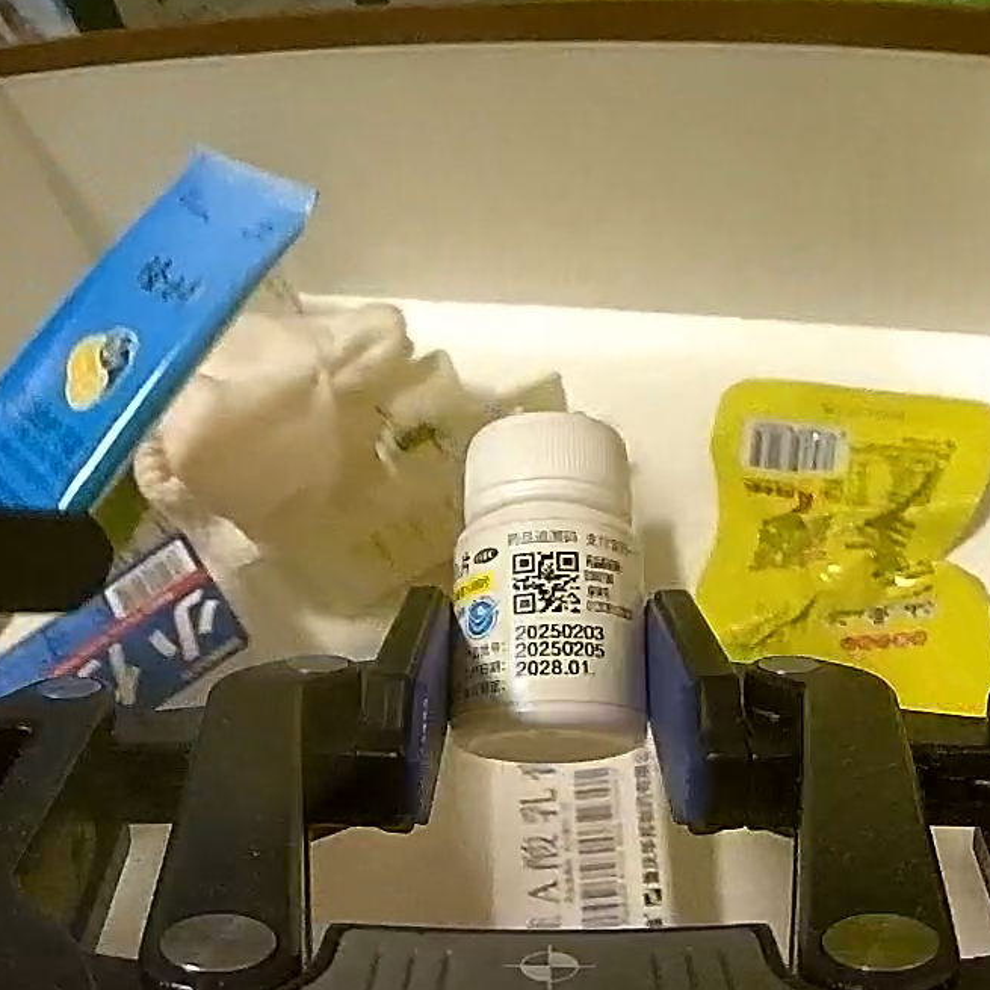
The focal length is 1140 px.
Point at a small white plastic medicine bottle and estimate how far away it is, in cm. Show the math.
Pixel: (547, 572)
Endpoints: (543, 410), (550, 764)
Size in the image = √((550 - 543)² + (764 - 410)²) = 354 px
Real size ≈ 4.1 cm
Depth = focal length × real size / size in the image = 1140 × 4.1 / 354 = 13.2 cm
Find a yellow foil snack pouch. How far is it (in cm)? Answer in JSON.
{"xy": [839, 526], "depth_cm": 27.4}
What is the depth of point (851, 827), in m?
0.07
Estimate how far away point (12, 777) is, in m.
0.07
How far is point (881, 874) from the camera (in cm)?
6.5
